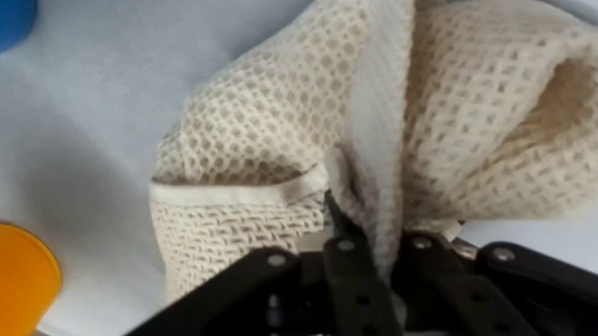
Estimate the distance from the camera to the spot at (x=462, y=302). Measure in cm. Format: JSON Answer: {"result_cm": 9.7}
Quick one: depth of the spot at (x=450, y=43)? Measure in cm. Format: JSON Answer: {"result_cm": 14.0}
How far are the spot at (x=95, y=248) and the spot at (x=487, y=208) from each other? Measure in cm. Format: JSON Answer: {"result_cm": 19.9}
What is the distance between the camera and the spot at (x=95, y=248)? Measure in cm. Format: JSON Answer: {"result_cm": 25.9}
